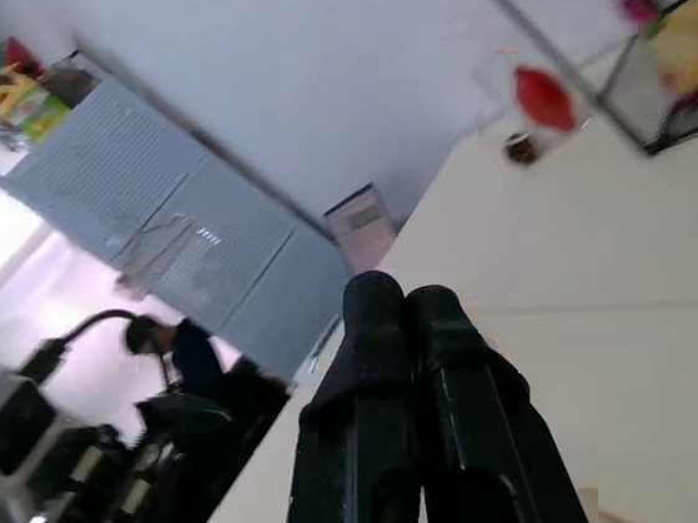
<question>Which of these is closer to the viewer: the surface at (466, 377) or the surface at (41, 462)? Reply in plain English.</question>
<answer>Looking at the surface at (466, 377) and the surface at (41, 462), the camera sits closer to the surface at (466, 377).</answer>
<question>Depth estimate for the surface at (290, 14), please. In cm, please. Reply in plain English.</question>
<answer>The estimated depth of the surface at (290, 14) from the camera is 84.9 centimeters.</answer>
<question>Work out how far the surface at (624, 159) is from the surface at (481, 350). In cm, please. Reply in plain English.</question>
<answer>distance from the surface at (624, 159) to the surface at (481, 350) is roughly 41.5 centimeters</answer>
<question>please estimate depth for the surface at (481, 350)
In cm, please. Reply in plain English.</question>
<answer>Along the camera's viewing axis, the surface at (481, 350) is 7.1 centimeters out.</answer>
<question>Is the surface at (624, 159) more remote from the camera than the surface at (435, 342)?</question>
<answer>yes</answer>
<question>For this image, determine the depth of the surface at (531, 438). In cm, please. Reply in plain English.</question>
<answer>Relative to the camera, the surface at (531, 438) sits at a depth of 6.3 centimeters.</answer>
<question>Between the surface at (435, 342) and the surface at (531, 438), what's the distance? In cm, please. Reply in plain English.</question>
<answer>distance from the surface at (435, 342) to the surface at (531, 438) is roughly 1.8 centimeters</answer>
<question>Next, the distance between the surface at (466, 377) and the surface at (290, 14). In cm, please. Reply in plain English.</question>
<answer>The surface at (290, 14) lies at a distance from the surface at (466, 377) of about 90.5 centimeters.</answer>
